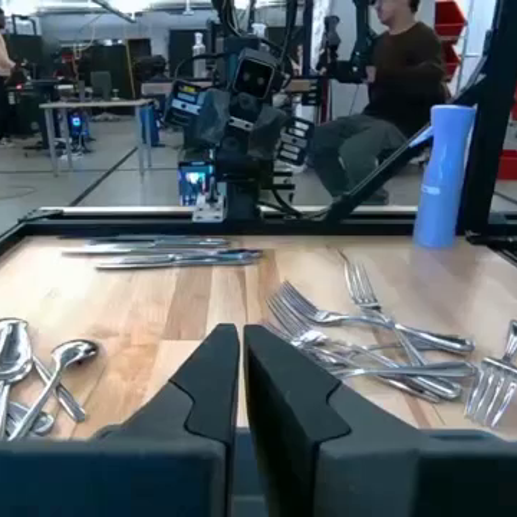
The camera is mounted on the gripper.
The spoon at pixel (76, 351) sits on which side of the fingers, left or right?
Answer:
left
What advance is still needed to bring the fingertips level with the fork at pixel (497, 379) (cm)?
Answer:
22.5
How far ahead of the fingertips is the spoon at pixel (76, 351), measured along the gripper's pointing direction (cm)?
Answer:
28.2
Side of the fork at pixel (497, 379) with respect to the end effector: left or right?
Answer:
right
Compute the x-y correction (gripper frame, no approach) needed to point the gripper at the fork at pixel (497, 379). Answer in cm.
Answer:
22.9 right; 16.3 down
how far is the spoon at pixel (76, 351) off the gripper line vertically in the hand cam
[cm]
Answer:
17.0 down
